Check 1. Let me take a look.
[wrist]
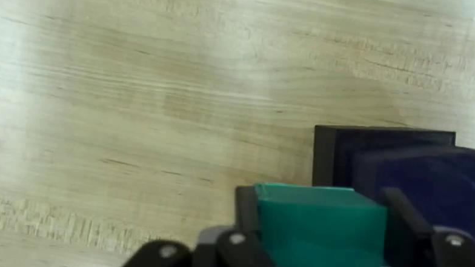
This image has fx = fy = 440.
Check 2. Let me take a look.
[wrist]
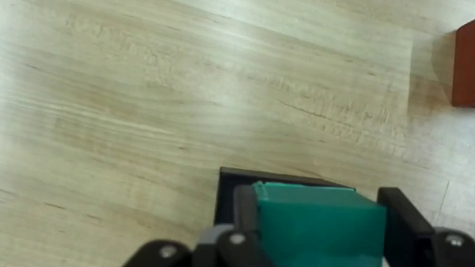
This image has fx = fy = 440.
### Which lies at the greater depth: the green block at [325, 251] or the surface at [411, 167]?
surface at [411, 167]

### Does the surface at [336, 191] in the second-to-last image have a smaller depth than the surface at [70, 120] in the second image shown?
yes

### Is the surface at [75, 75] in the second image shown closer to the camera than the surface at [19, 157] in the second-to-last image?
yes

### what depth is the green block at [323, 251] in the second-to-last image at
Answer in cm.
15.1

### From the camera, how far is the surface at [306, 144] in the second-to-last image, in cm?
31.8

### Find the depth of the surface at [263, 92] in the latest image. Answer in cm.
28.5

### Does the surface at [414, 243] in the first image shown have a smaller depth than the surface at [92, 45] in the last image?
yes

